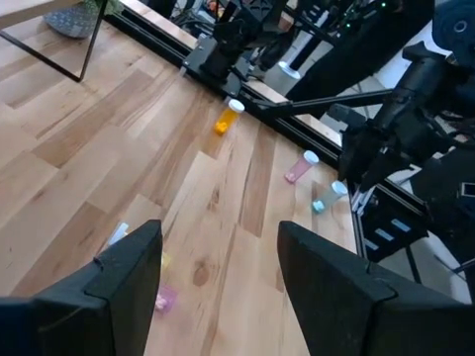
**Question:** left shift needed to align gripper with the orange bottle at (x=236, y=108)?
**Answer:** no

**Question:** How far is the orange bottle at (x=236, y=108) beyond where the jaws currently end, along the gripper axis? Tell me briefly.
**Answer:** It's 44.1 cm.

